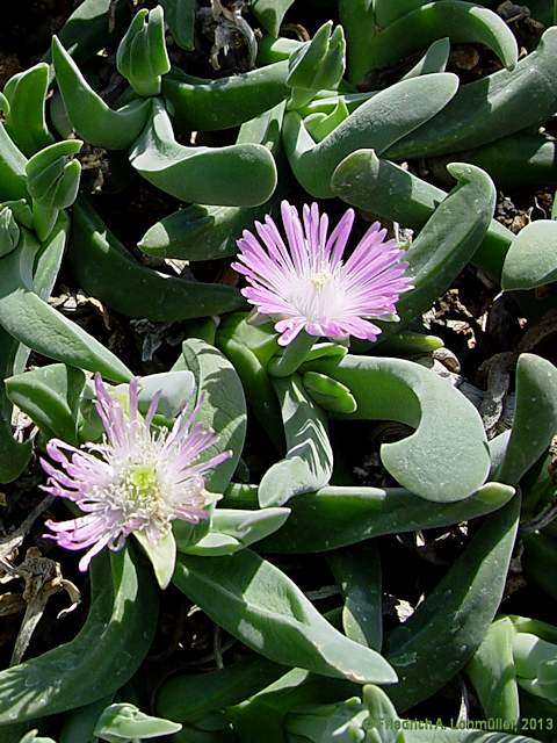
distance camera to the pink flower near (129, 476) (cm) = 34.5
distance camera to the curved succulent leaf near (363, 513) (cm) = 37.1
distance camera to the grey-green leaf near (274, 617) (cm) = 34.6
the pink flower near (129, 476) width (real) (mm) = 40
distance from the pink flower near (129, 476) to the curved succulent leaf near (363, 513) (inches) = 2.3
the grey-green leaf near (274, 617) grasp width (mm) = 16
